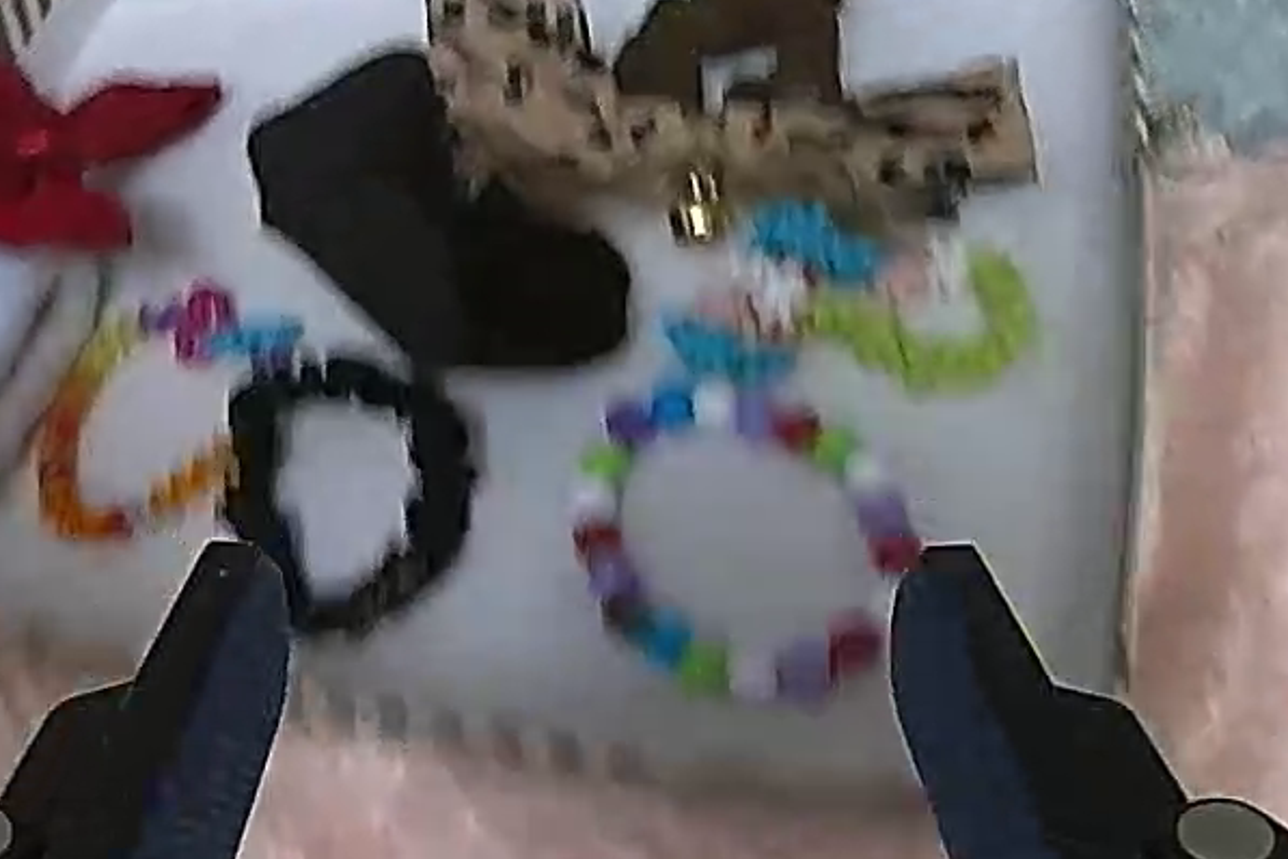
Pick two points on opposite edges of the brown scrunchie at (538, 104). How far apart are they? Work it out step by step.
True size ≈ 13.4 cm
Opposite edges: (429, 42), (1005, 185)
Apparent size = √((1005 - 429)² + (185 - 42)²) = 593 px
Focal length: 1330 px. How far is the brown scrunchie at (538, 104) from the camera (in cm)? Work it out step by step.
Depth = focal length × true size / apparent size = 1330 × 13.4 / 593 = 30.1 cm
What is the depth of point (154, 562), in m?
0.28
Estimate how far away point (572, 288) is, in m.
0.28
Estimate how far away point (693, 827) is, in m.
0.22
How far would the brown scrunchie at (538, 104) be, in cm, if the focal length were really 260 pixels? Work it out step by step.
Depth = focal length × true size / apparent size = 260 × 13.4 / 593 = 5.9 cm
